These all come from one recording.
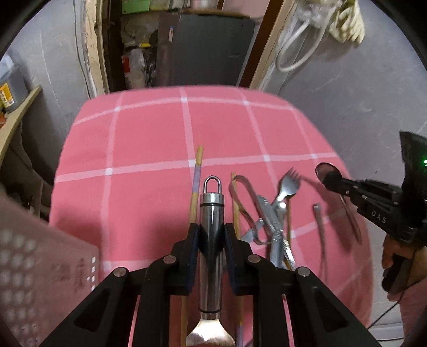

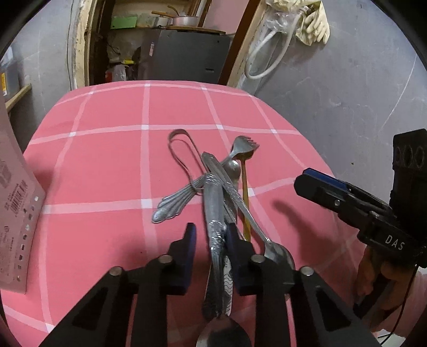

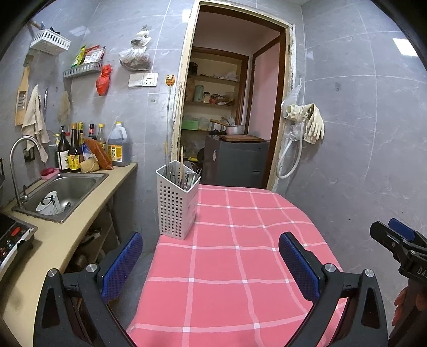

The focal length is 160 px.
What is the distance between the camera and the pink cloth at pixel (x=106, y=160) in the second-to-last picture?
141mm
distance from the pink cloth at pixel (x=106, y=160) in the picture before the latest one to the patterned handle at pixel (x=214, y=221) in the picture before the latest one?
123mm
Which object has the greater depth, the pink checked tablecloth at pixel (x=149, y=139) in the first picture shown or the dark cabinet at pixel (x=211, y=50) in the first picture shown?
the dark cabinet
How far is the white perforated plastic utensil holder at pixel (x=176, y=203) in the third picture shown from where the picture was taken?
353mm
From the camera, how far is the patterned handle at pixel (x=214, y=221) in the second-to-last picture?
125mm
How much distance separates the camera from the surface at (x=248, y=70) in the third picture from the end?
672mm
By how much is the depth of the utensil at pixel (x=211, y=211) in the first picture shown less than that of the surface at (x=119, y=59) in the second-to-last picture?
1001mm
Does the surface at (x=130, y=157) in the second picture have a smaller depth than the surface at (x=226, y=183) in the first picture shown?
yes
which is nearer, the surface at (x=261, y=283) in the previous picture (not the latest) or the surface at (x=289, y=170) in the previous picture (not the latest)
the surface at (x=261, y=283) in the previous picture (not the latest)
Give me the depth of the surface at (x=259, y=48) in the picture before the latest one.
509mm
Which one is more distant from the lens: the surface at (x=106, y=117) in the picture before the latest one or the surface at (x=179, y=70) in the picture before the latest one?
the surface at (x=179, y=70) in the picture before the latest one
